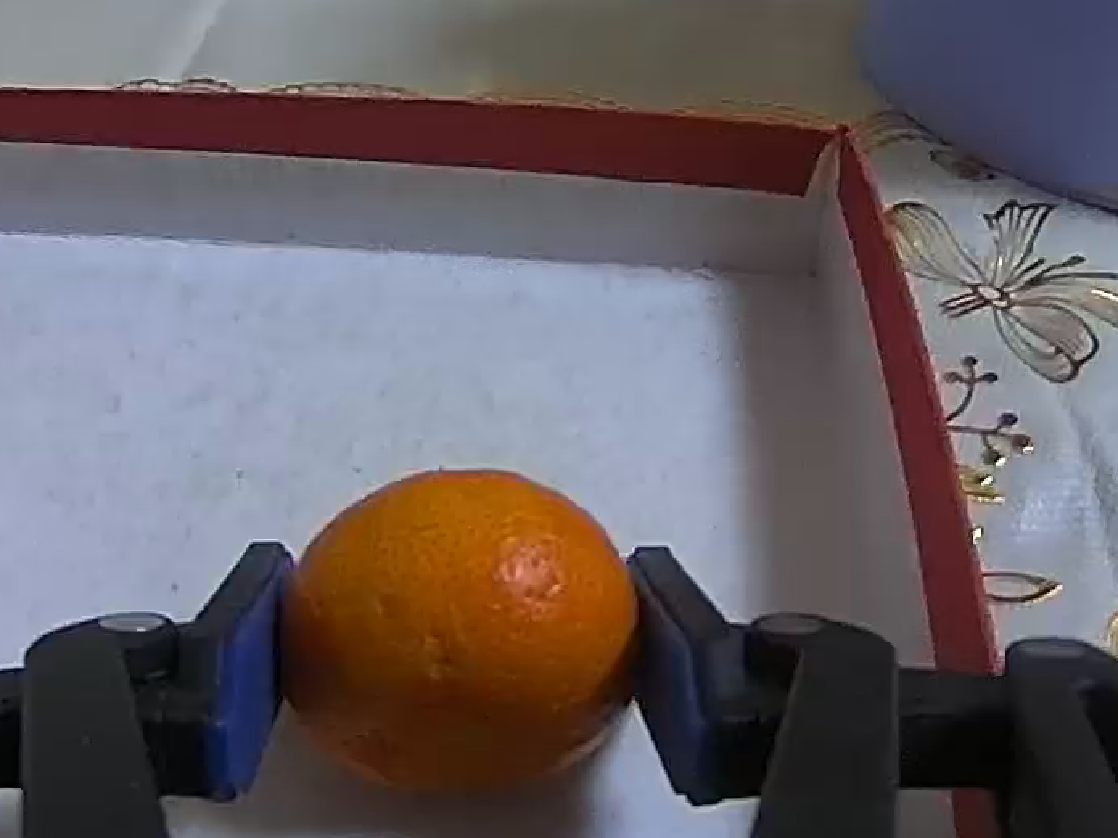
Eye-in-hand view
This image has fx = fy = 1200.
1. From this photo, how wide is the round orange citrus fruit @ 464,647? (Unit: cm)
3.7 cm
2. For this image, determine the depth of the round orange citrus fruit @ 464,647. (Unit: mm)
114 mm
